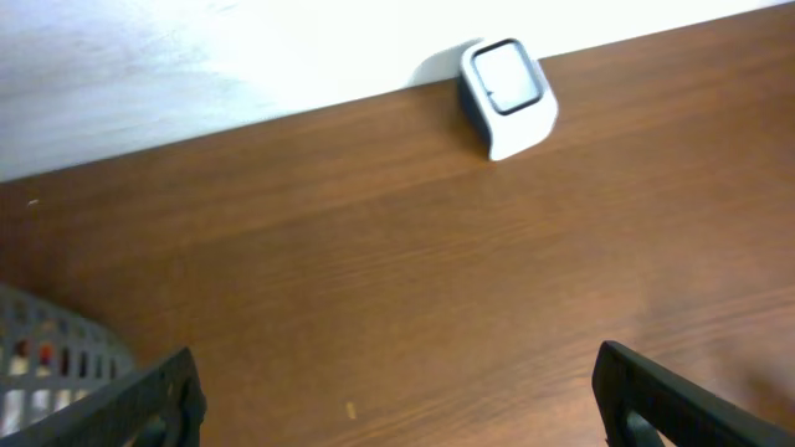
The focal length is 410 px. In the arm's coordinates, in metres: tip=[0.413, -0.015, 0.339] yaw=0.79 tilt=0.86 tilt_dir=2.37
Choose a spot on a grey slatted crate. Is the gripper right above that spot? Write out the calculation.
Grey slatted crate: at (65, 355)
Where the gripper would land: (398, 391)
Error right in the image: about -0.261 m
Error up in the image: about 0.020 m
Image right, in the arm's axes = (cos(yaw), sin(yaw)) = (cos(0.79), sin(0.79)) = (0.704, 0.710)
Image up, in the arm's axes = (-sin(yaw), cos(yaw)) = (-0.710, 0.704)
Move = error right * image right + error up * image up = -0.261 * (0.704, 0.710) + 0.020 * (-0.710, 0.704) = (-0.198, -0.171) m
New position = tip + move = (0.413, -0.015) + (-0.198, -0.171) = (0.215, -0.186) m
Distance to move = sqrt((-0.198)^2 + (-0.171)^2) = 0.262 m
Lined up (within 0.02 m)? 0.262 >= 0.02, so no
